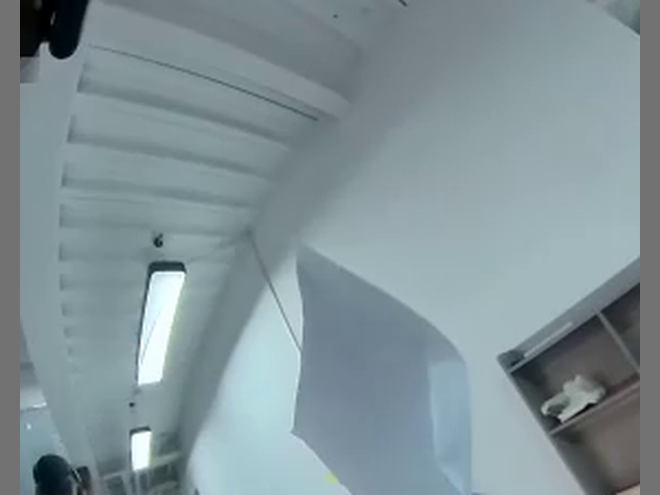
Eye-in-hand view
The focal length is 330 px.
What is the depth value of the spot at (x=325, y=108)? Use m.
1.70
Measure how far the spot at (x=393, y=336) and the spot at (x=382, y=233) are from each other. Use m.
1.32
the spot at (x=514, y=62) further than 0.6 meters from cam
yes
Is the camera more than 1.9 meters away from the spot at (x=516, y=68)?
no
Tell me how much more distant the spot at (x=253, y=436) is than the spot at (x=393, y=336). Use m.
2.22
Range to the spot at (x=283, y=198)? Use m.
2.10
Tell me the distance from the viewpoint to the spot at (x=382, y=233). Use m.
1.43
